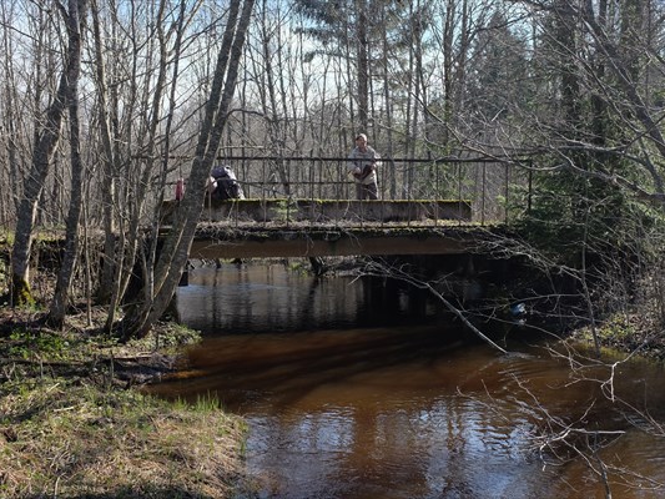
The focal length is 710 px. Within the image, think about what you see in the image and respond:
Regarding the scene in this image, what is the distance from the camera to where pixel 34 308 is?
40.4 ft

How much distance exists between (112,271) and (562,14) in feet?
32.8

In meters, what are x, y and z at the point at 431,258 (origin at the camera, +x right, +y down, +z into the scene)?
(2.73, 0.26, 19.67)

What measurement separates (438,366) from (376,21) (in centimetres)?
1395

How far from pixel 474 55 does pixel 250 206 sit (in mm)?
7964

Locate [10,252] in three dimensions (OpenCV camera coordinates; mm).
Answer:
(-6101, 59, 13574)

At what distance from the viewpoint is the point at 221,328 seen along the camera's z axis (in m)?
15.4

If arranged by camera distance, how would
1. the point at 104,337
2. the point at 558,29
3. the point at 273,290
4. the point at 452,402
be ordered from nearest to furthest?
the point at 558,29 < the point at 452,402 < the point at 104,337 < the point at 273,290

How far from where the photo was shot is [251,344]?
45.4ft

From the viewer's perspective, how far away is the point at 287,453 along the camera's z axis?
7.92 meters

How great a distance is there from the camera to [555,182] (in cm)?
1436

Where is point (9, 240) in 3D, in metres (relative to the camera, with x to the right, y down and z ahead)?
(-6.21, -0.18, 13.76)

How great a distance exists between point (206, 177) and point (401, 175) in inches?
642

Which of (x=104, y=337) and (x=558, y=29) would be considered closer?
(x=558, y=29)

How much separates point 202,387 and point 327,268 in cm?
1442

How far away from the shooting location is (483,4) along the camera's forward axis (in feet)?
28.4

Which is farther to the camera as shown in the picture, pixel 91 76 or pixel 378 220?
pixel 378 220

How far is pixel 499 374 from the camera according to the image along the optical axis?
37.8ft

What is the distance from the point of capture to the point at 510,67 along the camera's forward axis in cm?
1052

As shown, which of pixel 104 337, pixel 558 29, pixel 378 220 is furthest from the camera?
pixel 378 220

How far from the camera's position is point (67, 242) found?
11377 mm

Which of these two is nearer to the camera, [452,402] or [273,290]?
[452,402]

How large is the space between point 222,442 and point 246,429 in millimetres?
799
